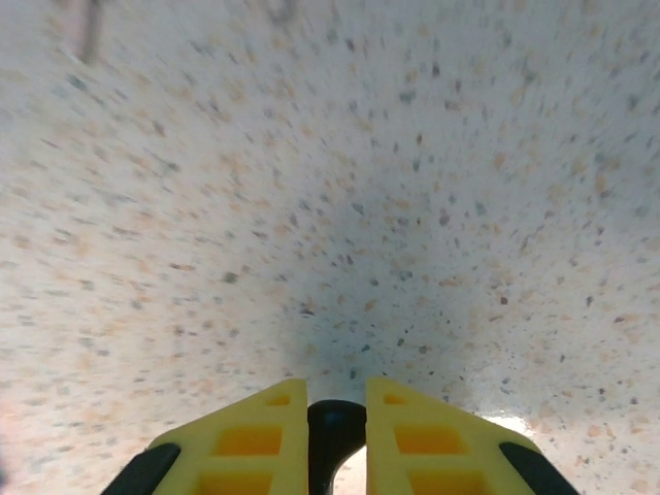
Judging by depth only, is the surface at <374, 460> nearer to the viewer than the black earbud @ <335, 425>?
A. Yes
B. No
A.
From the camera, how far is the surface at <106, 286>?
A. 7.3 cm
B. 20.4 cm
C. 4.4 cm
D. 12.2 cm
D.
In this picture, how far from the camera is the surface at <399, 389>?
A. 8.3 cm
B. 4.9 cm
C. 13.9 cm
A.
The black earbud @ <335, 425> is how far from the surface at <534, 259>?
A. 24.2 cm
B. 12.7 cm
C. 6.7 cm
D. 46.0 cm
C.
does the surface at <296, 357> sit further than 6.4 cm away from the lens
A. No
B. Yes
B.
